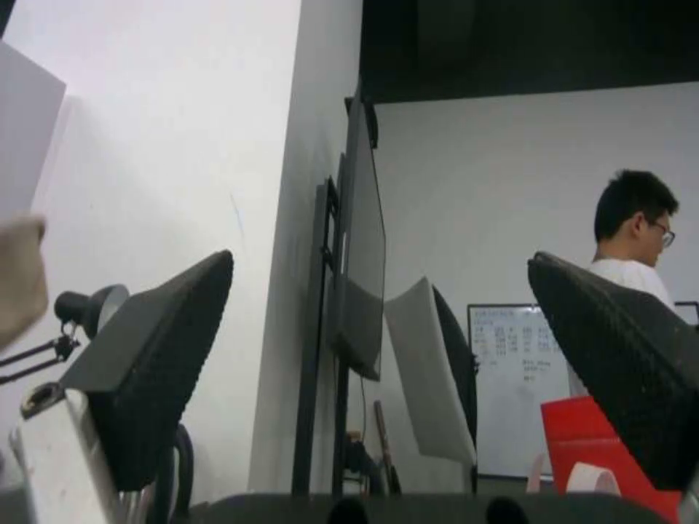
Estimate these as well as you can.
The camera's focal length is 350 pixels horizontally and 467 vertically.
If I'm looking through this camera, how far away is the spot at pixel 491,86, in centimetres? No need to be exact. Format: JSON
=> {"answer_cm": 311}
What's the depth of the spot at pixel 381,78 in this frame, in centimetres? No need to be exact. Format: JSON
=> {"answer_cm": 323}
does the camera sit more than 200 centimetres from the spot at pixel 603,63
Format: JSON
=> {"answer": true}
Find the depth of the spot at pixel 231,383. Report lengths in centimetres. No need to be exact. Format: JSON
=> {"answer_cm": 90}
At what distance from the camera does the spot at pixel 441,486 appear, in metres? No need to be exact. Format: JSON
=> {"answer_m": 2.71}
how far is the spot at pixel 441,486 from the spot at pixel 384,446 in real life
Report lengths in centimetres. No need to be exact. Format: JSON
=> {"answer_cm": 50}
